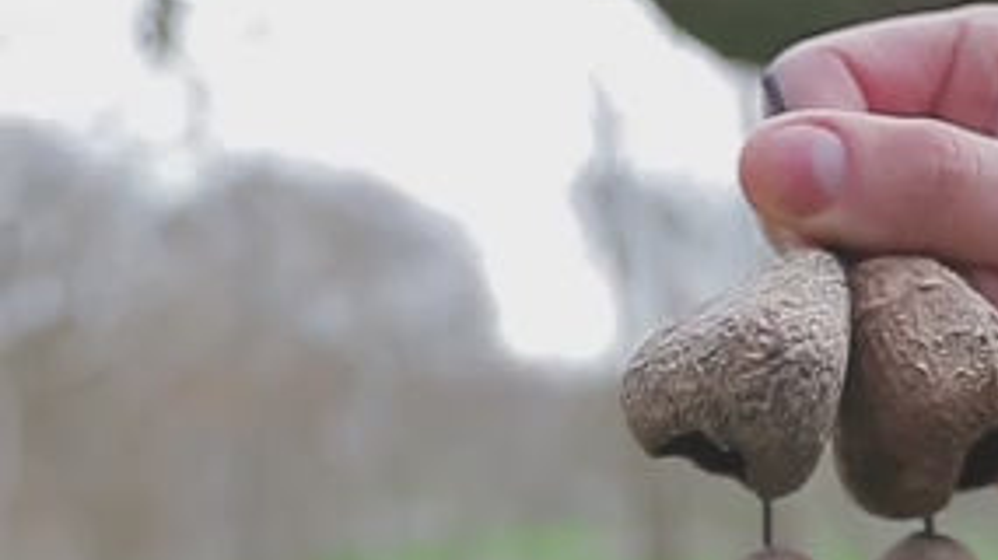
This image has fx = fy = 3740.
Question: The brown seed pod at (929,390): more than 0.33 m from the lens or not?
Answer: Yes

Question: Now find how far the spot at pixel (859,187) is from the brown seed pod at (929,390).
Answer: 0.063 m

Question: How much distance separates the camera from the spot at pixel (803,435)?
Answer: 0.723 m

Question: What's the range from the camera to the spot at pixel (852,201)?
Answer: 0.786 m

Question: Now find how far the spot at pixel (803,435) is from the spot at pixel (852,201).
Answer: 0.084 m

